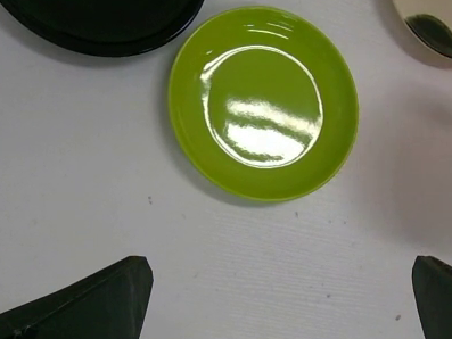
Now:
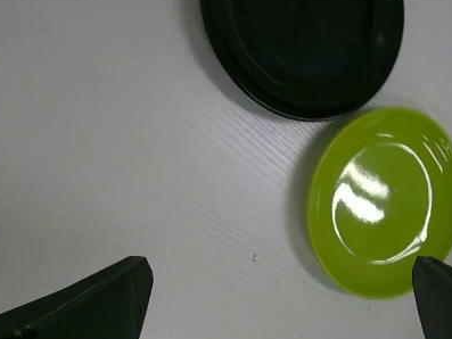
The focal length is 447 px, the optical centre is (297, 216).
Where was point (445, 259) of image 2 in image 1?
[365, 142]
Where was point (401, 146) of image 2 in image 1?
[260, 46]
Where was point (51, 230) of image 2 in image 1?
out of view
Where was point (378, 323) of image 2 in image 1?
[315, 226]
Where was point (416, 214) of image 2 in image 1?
[307, 106]
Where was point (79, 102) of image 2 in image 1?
out of view
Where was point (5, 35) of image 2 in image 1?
out of view
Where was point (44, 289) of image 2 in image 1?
out of view
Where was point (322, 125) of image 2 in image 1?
[168, 54]
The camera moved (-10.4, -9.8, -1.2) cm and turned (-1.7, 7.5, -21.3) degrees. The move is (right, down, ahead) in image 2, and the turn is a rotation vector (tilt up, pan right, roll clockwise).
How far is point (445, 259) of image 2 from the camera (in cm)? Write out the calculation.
Same point in image 1: (365, 142)
Lens distortion: small
With the camera's turn undone = (365, 142) rotated by (1.7, -7.5, 21.3) degrees = (332, 149)
Parallax in x = 332 - 445 = -113 px
Pixels from centre = 332 - 297 = 35 px
Depth = (focal length × move right - pixels from centre × move ahead) / parallax = (447 × (-10.4) - 35 × (-1.2)) / (-113) = (-4648.8 - (-42)) / (-113) = -4606.8 / (-113) = 40.8 cm
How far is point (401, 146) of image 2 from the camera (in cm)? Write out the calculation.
Same point in image 1: (260, 46)
Lens distortion: small
With the camera's turn undone = (260, 46) rotated by (1.7, -7.5, 21.3) degrees = (270, 16)
Parallax in x = 270 - 401 = -131 px
Pixels from centre = 270 - 297 = -27 px
Depth = (focal length × move right - pixels from centre × move ahead) / parallax = (447 × (-10.4) - (-27) × (-1.2)) / (-131) = (-4648.8 - 32.4) / (-131) = -4681.2 / (-131) = 35.7 cm
